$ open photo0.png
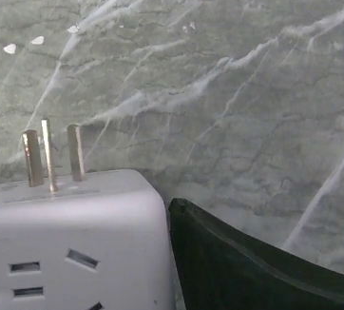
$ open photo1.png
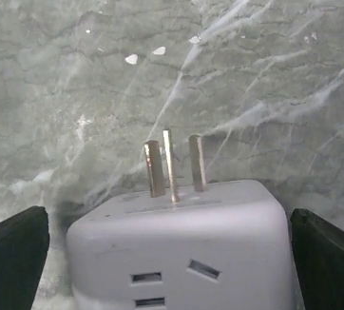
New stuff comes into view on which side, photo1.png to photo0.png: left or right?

right

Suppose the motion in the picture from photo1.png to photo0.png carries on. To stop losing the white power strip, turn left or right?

left

